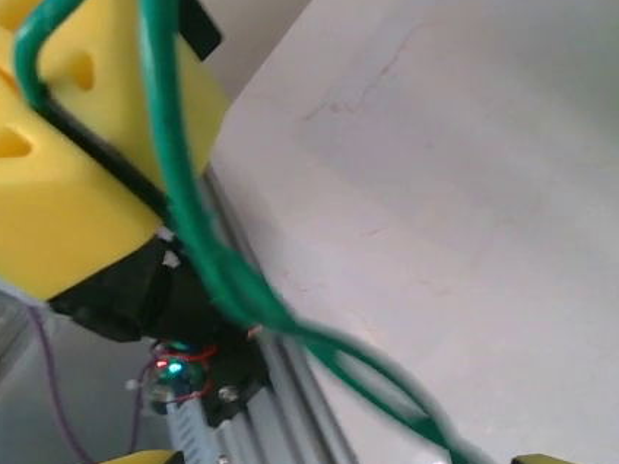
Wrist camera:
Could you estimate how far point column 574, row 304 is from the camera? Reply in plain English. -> It's about 29cm away.
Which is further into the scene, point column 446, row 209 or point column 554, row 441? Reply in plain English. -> Point column 446, row 209, it's more distant.
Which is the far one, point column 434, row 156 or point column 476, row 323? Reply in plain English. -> Point column 434, row 156 is further.
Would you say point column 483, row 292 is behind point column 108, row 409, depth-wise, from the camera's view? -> No.
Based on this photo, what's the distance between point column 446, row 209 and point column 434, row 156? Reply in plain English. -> About 5cm, straight-line.
